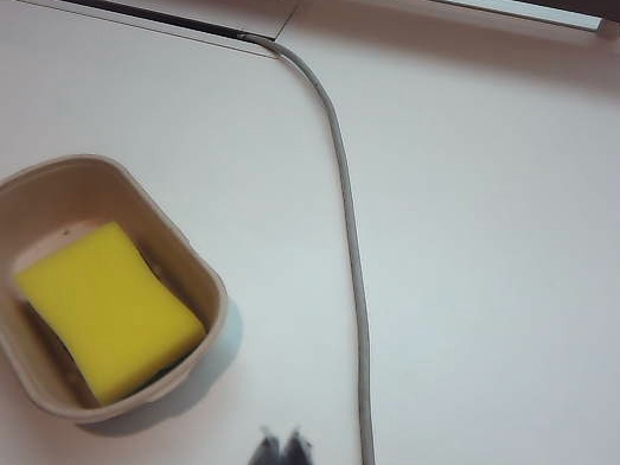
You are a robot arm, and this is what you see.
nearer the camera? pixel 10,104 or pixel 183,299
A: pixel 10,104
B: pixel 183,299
B
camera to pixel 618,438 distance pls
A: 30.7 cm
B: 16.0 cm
A
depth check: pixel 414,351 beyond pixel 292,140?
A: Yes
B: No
B
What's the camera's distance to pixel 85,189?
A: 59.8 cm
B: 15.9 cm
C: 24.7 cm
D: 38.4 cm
D
